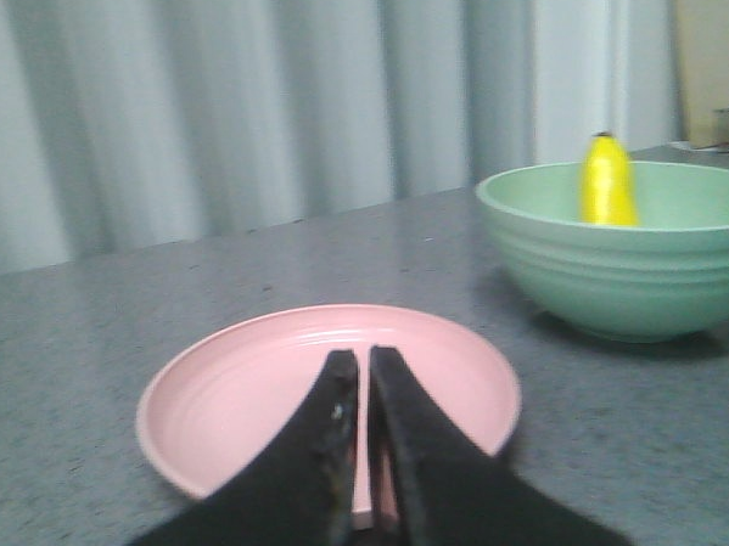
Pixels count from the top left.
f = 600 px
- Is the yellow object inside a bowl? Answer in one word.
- Yes
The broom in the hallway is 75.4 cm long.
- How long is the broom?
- 75.4 cm
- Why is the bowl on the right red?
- The bowl on the right is green, not red.
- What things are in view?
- Pink plate, green bowl, yellow object, curtain, dark gripper
- is the point at (41, 12) more distant from the lens than the point at (97, 534)
- Yes
- So how far away from us is the plate located at (248, 384) in this picture?
- 373 mm
